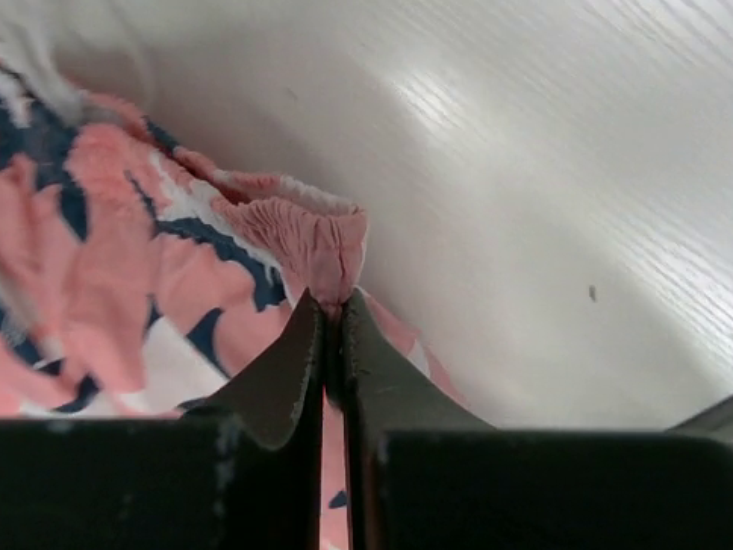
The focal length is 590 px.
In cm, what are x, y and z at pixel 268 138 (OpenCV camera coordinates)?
(-3.9, -5.2, 22.6)

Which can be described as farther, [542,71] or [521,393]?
[521,393]

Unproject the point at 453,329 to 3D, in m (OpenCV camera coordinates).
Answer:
(0.039, 0.027, 0.273)

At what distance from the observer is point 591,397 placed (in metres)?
0.29

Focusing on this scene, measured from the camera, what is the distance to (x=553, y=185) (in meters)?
0.24

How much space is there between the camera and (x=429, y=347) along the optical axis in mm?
277

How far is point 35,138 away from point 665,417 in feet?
1.05

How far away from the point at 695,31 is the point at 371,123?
119 millimetres

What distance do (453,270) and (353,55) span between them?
10.0 cm

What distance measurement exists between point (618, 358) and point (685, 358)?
0.03m

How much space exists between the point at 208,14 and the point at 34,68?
0.255ft

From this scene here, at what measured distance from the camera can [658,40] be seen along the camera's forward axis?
21.2cm

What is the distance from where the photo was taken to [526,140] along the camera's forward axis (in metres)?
0.23

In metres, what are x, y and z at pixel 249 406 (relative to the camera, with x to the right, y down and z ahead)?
(-0.019, 0.021, 0.090)

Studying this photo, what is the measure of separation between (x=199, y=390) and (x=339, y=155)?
126 millimetres

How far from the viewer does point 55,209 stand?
0.779 ft

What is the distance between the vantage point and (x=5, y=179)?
23.2cm

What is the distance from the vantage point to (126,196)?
0.23m

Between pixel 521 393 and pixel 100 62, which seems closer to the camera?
pixel 100 62

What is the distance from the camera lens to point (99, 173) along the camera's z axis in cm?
23.1
